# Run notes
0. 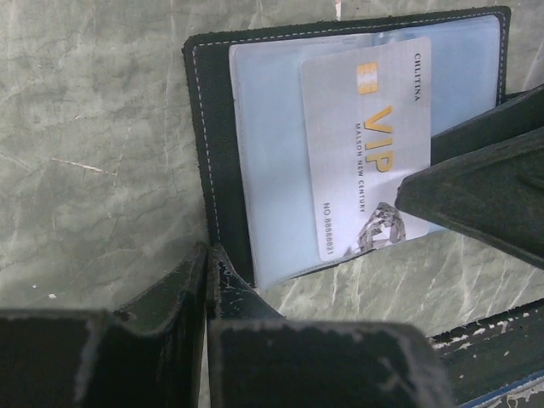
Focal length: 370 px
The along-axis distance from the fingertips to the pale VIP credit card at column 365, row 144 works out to three centimetres.
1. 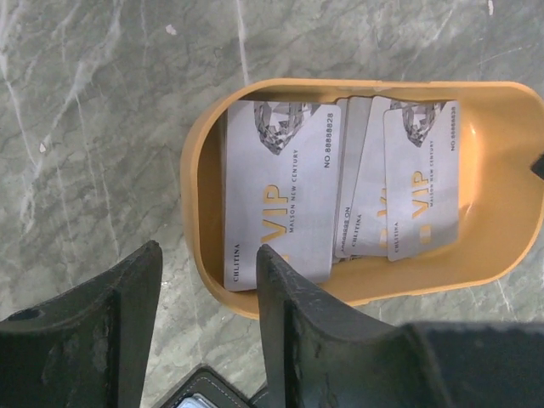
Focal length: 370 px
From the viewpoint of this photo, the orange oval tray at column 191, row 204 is fourteen centimetres away.
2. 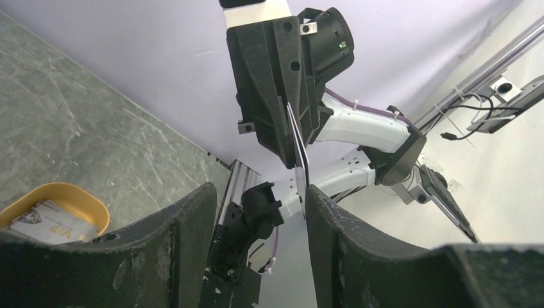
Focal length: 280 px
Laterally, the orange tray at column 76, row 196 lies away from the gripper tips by twenty-eight centimetres to the left.
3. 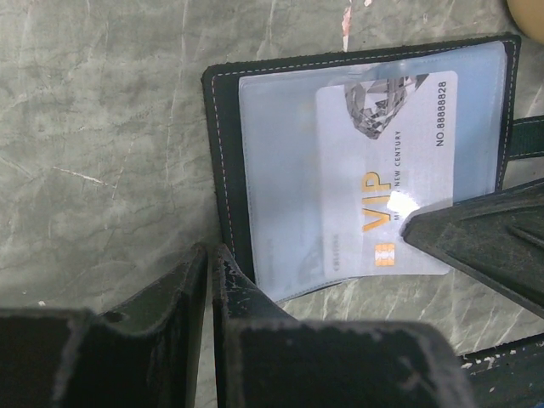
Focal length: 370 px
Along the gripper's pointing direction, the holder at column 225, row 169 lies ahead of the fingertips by two centimetres.
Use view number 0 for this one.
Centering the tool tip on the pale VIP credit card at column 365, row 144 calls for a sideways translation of six centimetres to the right.
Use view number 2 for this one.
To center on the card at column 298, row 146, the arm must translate right.
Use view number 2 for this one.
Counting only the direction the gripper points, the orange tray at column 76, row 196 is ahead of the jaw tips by thirteen centimetres.
